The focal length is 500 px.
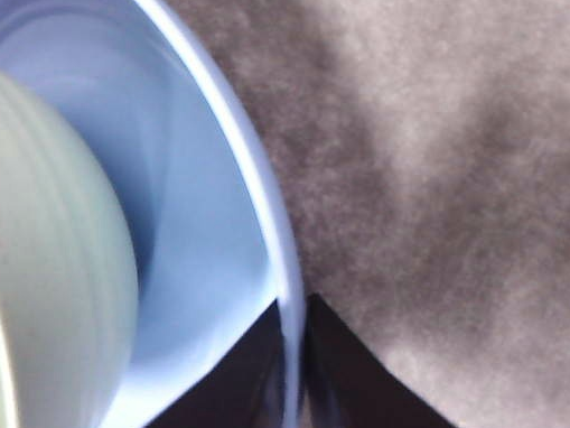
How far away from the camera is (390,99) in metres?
0.101

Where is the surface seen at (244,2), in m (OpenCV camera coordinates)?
(-0.009, -0.048, 0.113)

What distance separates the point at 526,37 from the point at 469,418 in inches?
3.05

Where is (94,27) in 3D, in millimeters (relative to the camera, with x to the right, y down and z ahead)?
(-53, -52, 141)

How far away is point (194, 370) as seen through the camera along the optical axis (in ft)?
0.491

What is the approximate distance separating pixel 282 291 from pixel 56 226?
49mm

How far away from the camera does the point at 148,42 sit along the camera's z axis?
0.129 m

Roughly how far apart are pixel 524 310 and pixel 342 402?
0.043 meters

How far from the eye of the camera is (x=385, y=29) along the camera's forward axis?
0.322ft

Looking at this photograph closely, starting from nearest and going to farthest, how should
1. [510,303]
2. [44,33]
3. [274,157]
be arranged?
[510,303] < [274,157] < [44,33]

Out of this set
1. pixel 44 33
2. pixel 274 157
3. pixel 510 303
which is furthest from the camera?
pixel 44 33

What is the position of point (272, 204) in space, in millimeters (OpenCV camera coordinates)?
(-2, -2, 102)

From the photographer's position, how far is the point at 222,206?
0.131 m

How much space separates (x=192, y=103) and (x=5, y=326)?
6.4cm

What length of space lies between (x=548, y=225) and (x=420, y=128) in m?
0.029

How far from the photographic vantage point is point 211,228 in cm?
13.6

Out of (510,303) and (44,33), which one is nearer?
(510,303)

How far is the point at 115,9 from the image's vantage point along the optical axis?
130mm

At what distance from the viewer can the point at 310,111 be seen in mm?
111

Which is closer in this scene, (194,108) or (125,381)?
(194,108)

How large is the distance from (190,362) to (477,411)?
80 mm

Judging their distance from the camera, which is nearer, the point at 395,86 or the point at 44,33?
the point at 395,86

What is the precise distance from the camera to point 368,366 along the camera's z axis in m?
0.088
